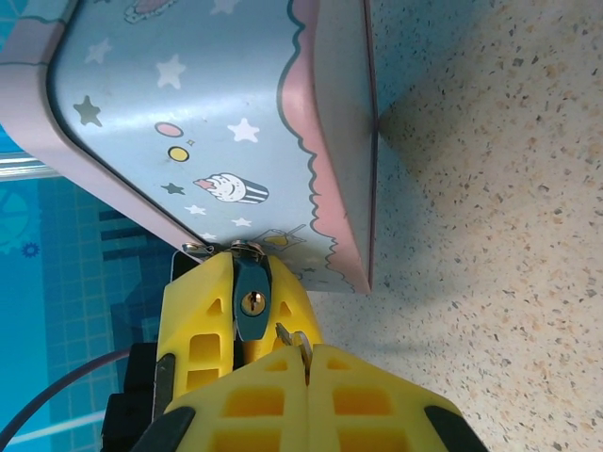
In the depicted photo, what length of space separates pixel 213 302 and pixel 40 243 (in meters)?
0.761

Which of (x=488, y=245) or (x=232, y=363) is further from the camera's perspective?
(x=488, y=245)

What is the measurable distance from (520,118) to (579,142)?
0.088ft

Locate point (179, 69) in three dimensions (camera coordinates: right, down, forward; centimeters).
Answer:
(-2.5, -3.2, 7.3)

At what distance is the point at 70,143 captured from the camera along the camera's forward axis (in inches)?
3.35

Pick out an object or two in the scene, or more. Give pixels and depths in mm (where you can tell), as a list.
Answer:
- padlock (251, 303): 123 mm
- key (290, 337)
- pale blue tin (206, 113): 75 mm

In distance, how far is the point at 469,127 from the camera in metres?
0.176

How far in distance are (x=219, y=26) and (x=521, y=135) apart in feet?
0.435

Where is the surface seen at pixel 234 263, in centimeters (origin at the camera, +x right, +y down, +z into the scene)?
(-2.4, 1.2, 12.9)

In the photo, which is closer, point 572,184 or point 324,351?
point 324,351

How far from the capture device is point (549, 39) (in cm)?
13.4

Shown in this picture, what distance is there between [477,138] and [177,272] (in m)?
0.172

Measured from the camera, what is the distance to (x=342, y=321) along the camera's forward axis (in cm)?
36.9

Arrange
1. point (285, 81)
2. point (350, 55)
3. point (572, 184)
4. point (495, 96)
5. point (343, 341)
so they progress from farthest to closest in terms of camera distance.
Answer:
point (343, 341) → point (495, 96) → point (572, 184) → point (350, 55) → point (285, 81)

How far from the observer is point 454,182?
0.192 meters

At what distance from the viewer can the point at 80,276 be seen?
2.337 ft

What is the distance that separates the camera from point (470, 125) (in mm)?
176

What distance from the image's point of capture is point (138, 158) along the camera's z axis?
9.0 centimetres
